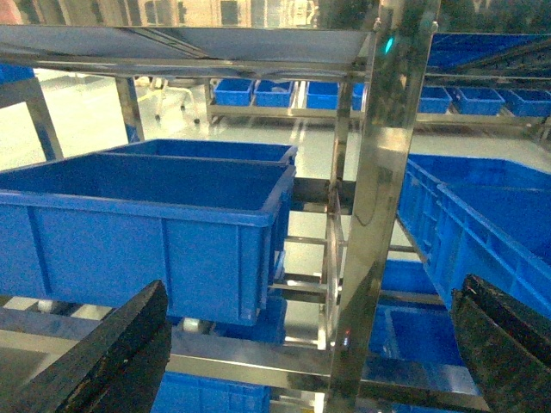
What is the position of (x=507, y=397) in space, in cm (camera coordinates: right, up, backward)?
(5.0, -4.2, -7.9)

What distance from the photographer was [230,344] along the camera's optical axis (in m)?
0.462

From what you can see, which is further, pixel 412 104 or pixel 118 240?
pixel 118 240

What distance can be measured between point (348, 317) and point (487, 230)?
0.707ft

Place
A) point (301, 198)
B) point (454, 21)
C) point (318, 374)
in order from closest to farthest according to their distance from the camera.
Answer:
point (454, 21)
point (318, 374)
point (301, 198)

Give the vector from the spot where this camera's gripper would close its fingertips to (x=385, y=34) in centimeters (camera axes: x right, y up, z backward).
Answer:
(5.9, 14.6, -13.6)

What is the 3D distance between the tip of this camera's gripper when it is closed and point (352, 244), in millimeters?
230

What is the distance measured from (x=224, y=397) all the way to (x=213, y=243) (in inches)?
16.92

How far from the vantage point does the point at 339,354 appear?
0.398m

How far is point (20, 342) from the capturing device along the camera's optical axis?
19.07 inches

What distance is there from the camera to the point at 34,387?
67 millimetres

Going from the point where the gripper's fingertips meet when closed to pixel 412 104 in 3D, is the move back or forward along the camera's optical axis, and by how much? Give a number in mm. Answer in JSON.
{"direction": "forward", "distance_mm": 156}

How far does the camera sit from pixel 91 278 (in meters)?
0.492

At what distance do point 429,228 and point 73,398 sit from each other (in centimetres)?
71.2

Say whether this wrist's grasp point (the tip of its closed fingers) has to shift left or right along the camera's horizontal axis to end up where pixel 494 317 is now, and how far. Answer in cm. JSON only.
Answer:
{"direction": "right", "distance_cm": 4.1}

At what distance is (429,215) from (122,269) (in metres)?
0.563

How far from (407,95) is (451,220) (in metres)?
0.352

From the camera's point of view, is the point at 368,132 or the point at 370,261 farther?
the point at 370,261

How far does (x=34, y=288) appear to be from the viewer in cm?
51.2

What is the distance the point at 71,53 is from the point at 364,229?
1.661 feet

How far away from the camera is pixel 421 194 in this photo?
773 millimetres

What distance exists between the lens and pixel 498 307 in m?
0.082

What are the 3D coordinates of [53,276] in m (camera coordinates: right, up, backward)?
(-0.336, -0.089, -0.501)

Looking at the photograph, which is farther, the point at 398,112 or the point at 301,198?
the point at 301,198

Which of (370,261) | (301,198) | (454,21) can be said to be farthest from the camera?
(301,198)

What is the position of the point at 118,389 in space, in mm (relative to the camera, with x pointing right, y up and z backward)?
(-38, -40, -78)

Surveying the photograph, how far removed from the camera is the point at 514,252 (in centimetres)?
37.5
